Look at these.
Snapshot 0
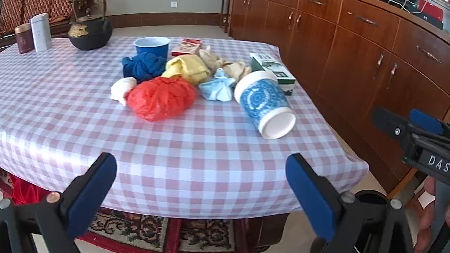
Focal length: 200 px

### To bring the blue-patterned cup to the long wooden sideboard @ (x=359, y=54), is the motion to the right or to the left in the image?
right

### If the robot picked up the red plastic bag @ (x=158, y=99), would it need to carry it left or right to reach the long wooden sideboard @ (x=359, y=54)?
right

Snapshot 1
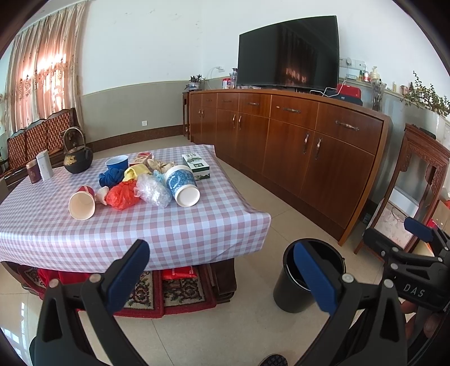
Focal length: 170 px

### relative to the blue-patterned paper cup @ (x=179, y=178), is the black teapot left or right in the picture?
left

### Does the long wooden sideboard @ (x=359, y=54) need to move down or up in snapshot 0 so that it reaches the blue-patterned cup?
down

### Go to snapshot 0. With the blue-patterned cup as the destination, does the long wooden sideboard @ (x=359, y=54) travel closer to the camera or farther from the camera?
closer

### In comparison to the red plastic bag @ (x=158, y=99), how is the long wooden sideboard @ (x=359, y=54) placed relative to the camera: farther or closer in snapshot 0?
farther

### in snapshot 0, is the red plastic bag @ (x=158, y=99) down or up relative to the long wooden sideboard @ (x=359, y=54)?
down

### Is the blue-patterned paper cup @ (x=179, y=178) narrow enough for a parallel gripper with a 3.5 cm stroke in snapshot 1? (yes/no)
No

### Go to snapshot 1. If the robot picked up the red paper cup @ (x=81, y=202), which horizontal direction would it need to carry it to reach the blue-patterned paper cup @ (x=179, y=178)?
right

